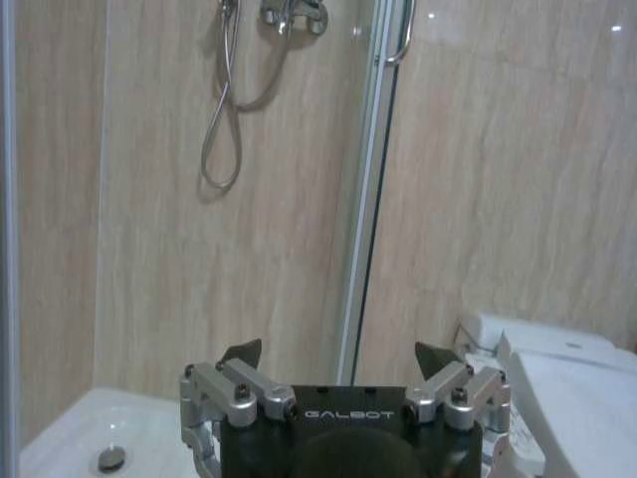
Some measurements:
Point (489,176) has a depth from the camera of 1.13 meters.
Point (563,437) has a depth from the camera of 0.70 meters.
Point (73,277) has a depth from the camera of 1.02 meters.
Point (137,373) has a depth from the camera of 1.16 meters.
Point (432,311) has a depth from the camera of 1.17 meters.
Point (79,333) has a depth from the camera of 1.07 meters.
